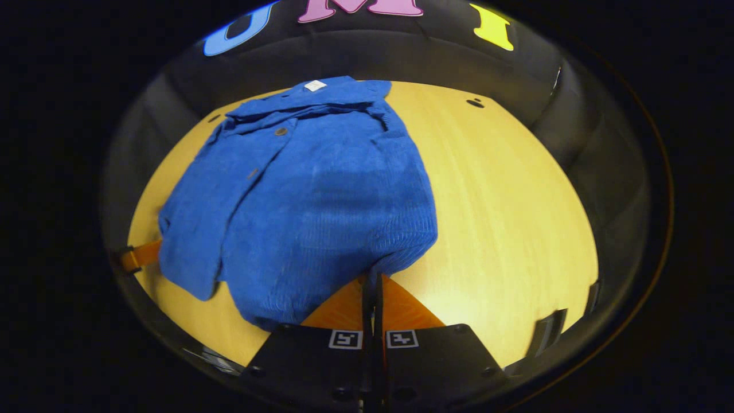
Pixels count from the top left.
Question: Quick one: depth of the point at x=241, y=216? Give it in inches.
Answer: approximately 7.2 in

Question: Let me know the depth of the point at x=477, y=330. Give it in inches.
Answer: approximately 4.9 in

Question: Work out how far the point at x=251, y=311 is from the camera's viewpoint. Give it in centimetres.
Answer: approximately 12.5 cm

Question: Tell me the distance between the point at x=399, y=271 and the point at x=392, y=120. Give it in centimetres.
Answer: approximately 26.5 cm

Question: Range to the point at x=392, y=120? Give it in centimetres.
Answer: approximately 27.5 cm

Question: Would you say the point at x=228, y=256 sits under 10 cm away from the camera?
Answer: nope

